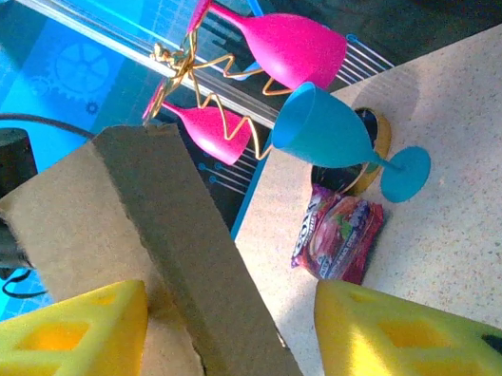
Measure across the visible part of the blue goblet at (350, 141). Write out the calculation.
Physical size ≈ 18.3 cm
Edge pixels: (282, 110), (427, 177)
Size in the image = √((427 - 282)² + (177 - 110)²) = 160 px
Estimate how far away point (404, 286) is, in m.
0.38
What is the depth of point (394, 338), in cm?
7.3
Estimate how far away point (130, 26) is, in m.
0.83
